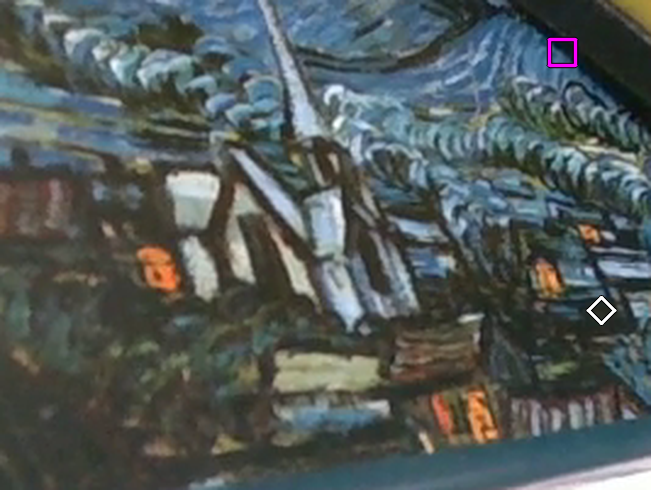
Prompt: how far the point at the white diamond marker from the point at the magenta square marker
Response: 2.7 centimeters

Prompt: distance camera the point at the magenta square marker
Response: 9.3 centimeters

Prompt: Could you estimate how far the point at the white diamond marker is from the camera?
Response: 7.8 centimeters

